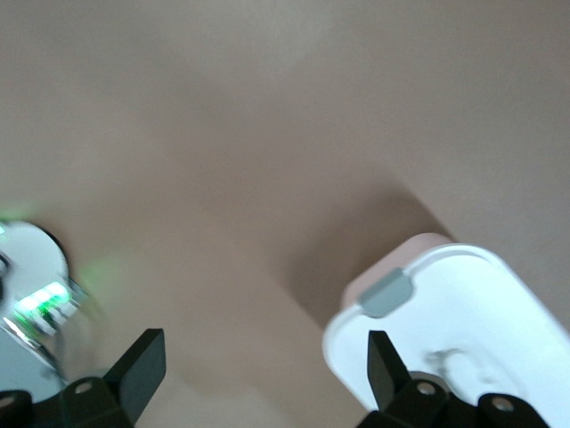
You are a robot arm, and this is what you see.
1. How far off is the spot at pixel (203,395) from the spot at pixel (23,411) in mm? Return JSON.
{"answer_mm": 644}
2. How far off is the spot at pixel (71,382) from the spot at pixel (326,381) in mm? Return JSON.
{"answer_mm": 522}
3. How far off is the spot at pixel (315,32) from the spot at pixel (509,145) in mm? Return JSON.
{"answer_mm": 312}
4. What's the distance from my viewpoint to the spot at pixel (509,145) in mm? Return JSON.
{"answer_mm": 477}
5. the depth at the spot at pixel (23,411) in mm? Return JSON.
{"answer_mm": 97}
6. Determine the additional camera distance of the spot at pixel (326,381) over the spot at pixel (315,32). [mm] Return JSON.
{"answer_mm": 142}
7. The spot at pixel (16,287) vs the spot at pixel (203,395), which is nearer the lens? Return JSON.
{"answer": "spot at pixel (16,287)"}
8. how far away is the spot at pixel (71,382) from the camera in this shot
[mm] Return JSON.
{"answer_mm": 703}
